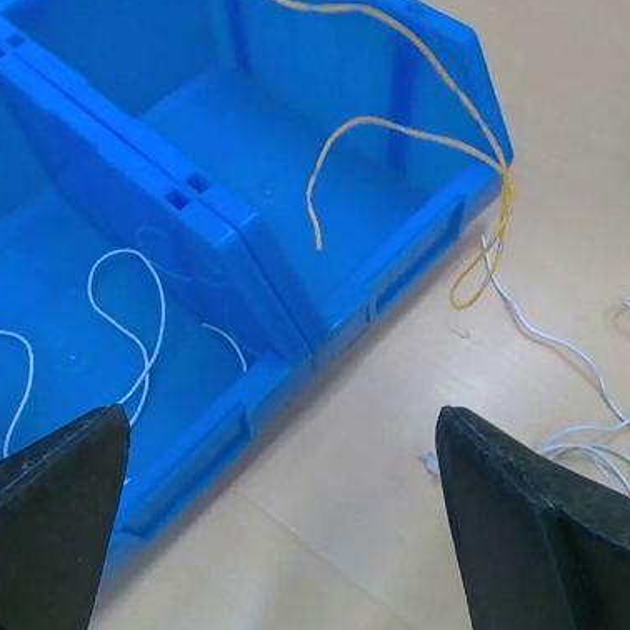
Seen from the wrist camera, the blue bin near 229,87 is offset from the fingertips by 4.6 centimetres left.
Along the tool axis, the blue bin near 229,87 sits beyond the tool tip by 33.4 centimetres.
